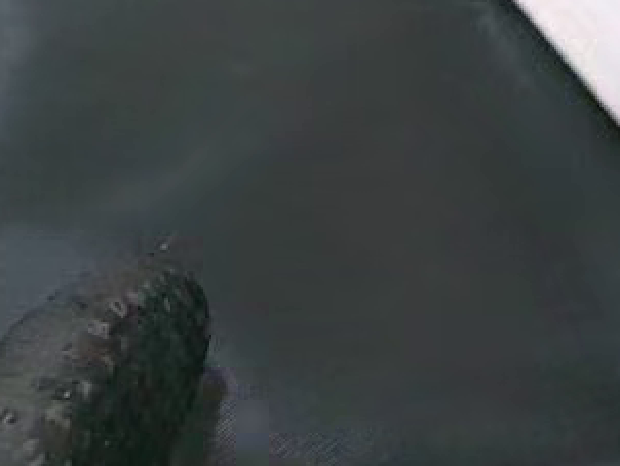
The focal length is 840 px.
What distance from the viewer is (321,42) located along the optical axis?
0.164 meters

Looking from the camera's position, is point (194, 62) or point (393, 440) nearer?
point (393, 440)

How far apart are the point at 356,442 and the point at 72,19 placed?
4.12 inches

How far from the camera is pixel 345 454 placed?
0.352ft

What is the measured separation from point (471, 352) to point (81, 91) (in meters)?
0.084

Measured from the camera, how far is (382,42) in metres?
0.166

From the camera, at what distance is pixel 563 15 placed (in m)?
0.171

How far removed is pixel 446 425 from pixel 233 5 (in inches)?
3.99

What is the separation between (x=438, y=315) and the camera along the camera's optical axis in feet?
0.403

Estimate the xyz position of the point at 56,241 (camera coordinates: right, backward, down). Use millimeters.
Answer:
(-37, -130, 1)

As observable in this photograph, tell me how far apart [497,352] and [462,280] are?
0.045 ft

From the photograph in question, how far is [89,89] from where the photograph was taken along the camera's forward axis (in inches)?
6.04

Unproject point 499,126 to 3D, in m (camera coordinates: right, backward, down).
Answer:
(0.036, -0.153, -0.020)

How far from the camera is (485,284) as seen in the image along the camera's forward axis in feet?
0.417

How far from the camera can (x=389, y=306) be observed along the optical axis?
0.405 feet

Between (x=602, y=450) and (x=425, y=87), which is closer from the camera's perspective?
(x=602, y=450)

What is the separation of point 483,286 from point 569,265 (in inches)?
0.61

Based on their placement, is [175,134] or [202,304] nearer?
[202,304]

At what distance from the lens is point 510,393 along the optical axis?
0.114m

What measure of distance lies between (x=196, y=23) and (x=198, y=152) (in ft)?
0.124

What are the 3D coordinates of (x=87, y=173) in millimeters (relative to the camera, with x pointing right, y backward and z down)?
(-36, -139, -10)
